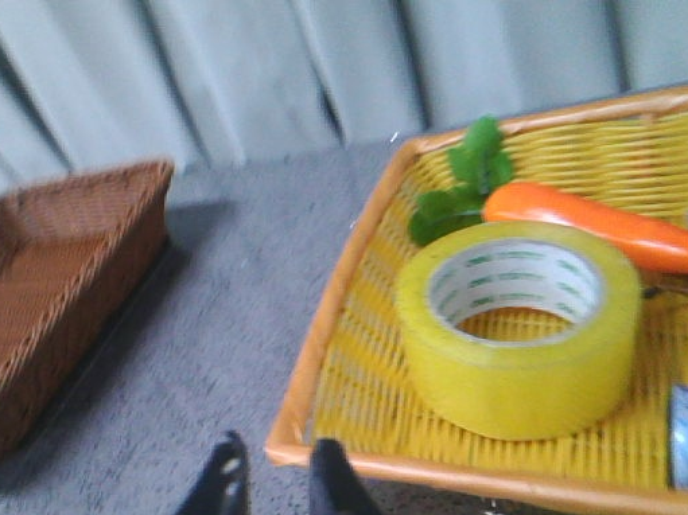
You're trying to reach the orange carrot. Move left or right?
Right, judging by the image.

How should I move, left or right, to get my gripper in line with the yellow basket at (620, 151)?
Right, I think.

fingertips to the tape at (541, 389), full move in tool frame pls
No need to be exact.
In the end effector's own frame, reaching the tape at (541, 389) takes a move of 12 cm right, 6 cm down and 16 cm forward.

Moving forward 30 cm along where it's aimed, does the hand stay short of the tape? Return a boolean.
false

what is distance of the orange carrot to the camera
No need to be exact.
About 34 cm.

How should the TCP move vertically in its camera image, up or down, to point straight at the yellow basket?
It has to go up to point at the yellow basket.

